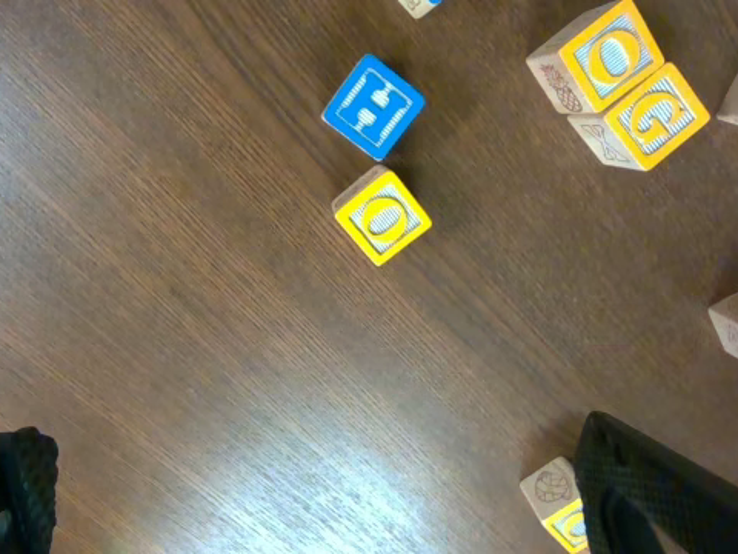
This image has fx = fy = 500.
Question: If objects were handed over in order from the top of the image to the bottom, which of the blue block at pixel 377,105 or the yellow cube at pixel 380,214 would be handed over last?
[a] the blue block [b] the yellow cube
Answer: [b] the yellow cube

Question: If you pan a magnifier upward starting at the photo's bottom edge, which of the blue block at pixel 377,105 or the yellow cube at pixel 380,214 does it pass over first?
[a] the yellow cube [b] the blue block
Answer: [a] the yellow cube

